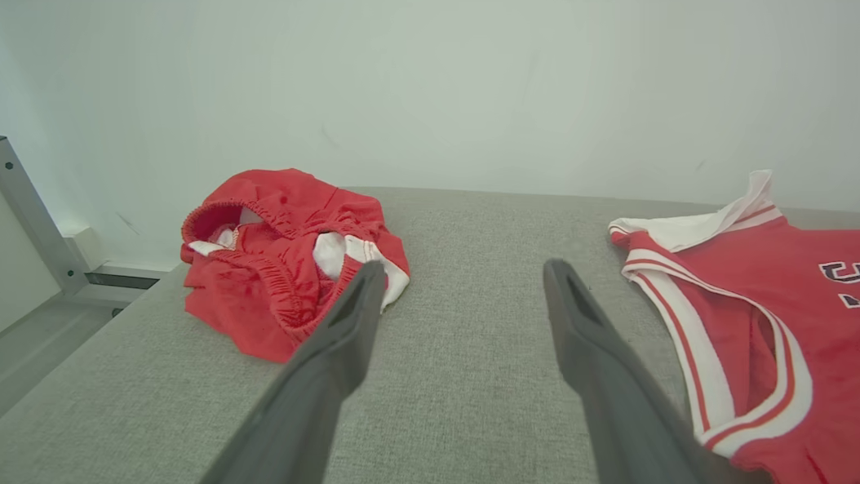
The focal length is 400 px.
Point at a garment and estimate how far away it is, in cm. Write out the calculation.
Location: (282, 233)
Endpoints: (186, 308), (378, 204)
Size in the image = √((378 − 186)² + (308 − 204)²) = 218 px
Actual size ≈ 16.9 cm
Depth = focal length × actual size / size in the image = 400 × 16.9 / 218 = 31.0 cm
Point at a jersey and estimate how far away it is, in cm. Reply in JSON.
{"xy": [822, 318], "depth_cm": 24.2}
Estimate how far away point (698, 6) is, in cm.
48.8
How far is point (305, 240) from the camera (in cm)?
28.2
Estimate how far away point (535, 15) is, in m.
0.518
